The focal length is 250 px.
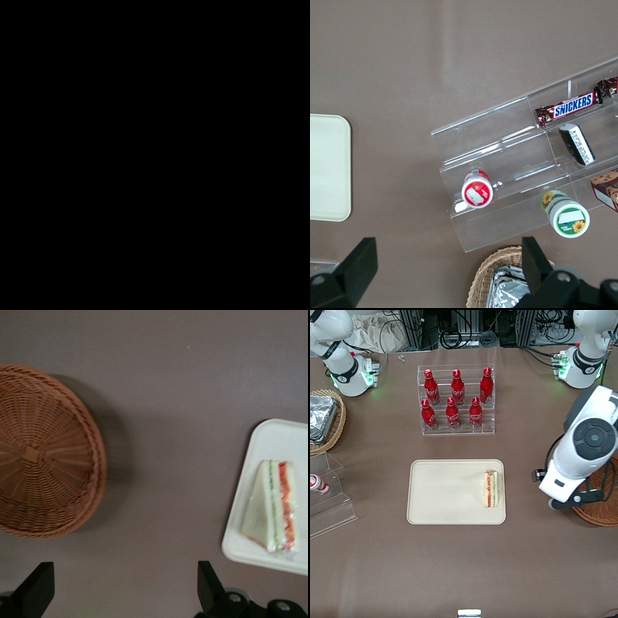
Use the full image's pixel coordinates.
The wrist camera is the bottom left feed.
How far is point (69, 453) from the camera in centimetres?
43.9

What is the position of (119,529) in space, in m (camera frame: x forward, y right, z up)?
(0.486, -0.067, -0.127)

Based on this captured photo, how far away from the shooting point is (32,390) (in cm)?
41.6

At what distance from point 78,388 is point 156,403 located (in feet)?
0.438

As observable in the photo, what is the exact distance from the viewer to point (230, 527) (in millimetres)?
447

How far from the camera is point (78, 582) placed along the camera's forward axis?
0.536 meters

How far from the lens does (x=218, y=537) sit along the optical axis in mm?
463

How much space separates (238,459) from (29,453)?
368 mm

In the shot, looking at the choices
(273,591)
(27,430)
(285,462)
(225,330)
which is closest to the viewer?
(225,330)

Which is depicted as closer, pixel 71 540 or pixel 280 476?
pixel 280 476

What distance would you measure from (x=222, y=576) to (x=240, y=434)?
0.925 feet

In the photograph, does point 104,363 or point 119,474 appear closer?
point 104,363

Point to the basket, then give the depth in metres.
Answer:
[24,448], 0.449 metres

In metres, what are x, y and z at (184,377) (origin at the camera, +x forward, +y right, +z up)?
(0.396, 0.049, 0.138)

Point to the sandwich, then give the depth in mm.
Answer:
[273, 505], 360 mm

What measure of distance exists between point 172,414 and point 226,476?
14.1 centimetres

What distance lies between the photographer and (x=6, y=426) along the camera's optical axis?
0.444 m

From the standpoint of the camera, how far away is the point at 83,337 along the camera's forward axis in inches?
15.77

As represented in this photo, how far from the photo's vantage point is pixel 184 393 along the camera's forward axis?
0.403 meters
